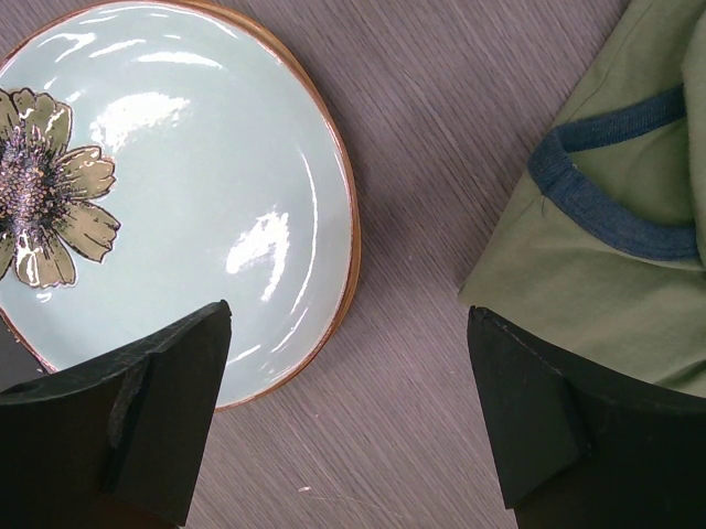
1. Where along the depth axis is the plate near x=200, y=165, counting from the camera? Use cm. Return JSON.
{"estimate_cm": 20.7}
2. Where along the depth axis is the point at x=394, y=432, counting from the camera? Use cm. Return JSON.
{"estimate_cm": 25.5}
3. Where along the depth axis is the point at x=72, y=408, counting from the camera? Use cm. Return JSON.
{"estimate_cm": 6.7}
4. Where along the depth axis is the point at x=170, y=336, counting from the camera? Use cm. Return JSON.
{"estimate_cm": 10.8}
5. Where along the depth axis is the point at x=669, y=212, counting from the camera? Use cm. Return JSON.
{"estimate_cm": 19.9}
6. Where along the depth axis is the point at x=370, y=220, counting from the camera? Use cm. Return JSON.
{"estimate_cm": 22.7}
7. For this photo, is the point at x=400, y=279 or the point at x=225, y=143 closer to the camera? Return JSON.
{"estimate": "point at x=225, y=143"}
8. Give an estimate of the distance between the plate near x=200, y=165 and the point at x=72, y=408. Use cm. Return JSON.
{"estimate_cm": 16.0}
